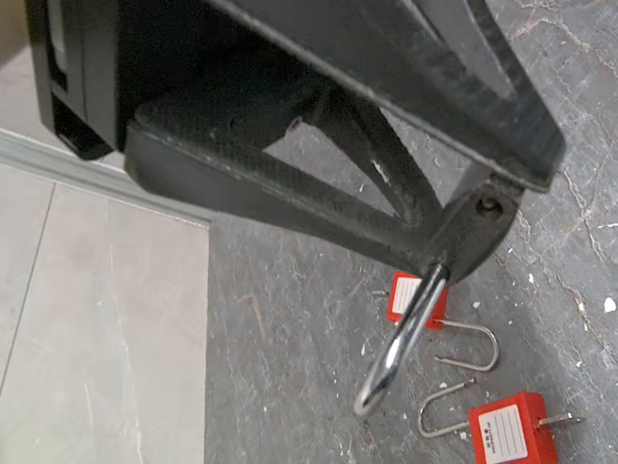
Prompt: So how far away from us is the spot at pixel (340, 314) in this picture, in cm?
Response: 46.3 centimeters from the camera.

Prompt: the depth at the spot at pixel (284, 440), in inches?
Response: 19.1 inches.

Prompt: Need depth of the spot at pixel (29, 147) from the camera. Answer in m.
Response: Estimated at 0.772 meters.

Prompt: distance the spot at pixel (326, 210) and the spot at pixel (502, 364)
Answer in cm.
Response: ~23.9 centimeters

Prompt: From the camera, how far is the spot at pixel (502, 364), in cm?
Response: It's 28.6 centimeters away.

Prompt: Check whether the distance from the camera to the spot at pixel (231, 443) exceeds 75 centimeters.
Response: No.

